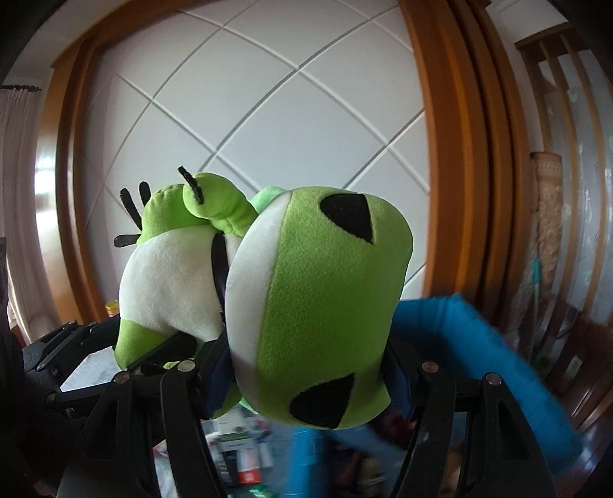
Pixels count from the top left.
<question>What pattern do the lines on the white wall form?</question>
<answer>A diagonal, diamond-shaped grid</answer>
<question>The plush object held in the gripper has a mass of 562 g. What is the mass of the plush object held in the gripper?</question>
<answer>562 g</answer>
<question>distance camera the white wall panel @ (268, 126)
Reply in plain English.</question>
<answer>The distance from the camera to the white wall panel @ (268, 126) is 69.1 cm.</answer>
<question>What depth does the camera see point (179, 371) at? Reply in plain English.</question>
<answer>The z-distance from the camera to point (179, 371) is 6.7 cm.</answer>
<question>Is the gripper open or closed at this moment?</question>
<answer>Partly open, around a plush object</answer>
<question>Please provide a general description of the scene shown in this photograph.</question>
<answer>A black gripper holds a plush object in green, white and black in the centre of an indoor scene. Behind it are an open blue container and a surface with assorted small items. A white panelled wall with a brown wooden surround fills much of the background.</answer>
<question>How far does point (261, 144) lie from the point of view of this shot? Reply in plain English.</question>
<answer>From the lens, point (261, 144) is about 70.8 cm away.</answer>
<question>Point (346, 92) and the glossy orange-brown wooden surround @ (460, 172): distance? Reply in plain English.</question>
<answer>distance from point (346, 92) to the glossy orange-brown wooden surround @ (460, 172) is roughly 47.2 cm</answer>
